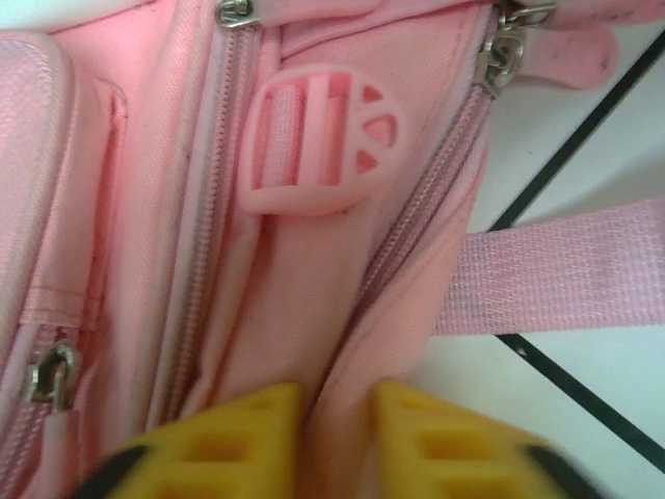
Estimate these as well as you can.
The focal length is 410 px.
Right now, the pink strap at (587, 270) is 65 mm from the gripper tips.
